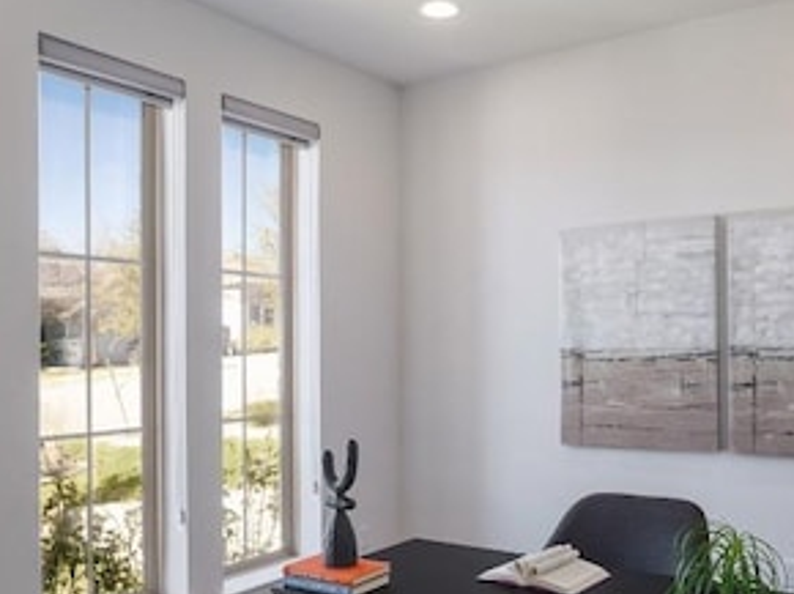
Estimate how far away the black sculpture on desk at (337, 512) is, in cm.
215.4
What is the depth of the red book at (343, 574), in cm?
211.9
